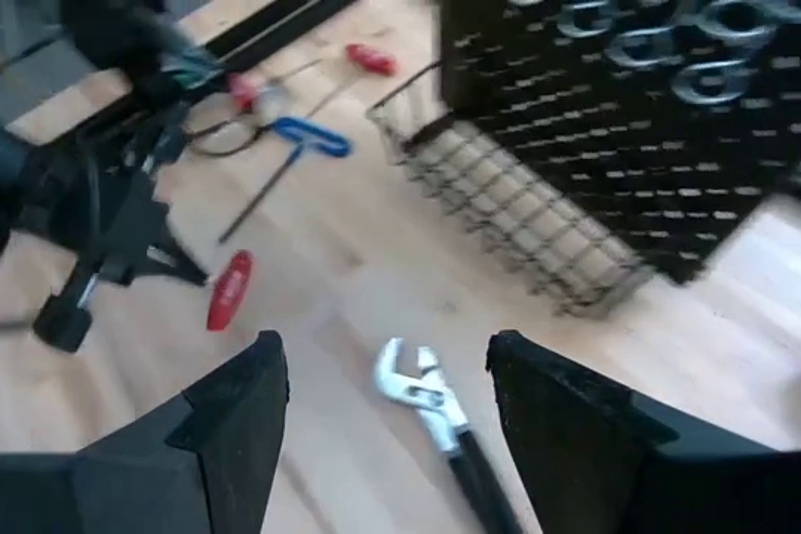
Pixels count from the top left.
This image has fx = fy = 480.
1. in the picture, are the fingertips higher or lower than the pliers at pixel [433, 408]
higher
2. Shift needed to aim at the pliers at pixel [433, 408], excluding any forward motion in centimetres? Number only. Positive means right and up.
(+6.0, -18.2)
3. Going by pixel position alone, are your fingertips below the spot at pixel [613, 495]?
no
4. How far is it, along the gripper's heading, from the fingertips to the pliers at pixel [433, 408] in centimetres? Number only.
22.1
